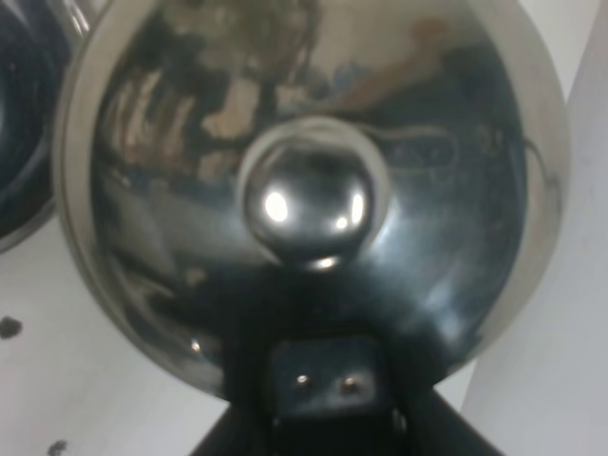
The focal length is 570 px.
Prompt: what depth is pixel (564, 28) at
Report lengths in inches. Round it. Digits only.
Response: 13

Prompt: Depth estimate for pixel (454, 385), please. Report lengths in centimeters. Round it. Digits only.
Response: 51

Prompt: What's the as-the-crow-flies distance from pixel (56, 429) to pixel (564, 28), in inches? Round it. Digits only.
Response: 13

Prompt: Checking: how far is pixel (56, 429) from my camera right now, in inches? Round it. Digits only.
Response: 9

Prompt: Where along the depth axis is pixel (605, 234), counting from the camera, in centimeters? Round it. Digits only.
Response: 46

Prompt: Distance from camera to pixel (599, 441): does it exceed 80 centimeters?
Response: No.

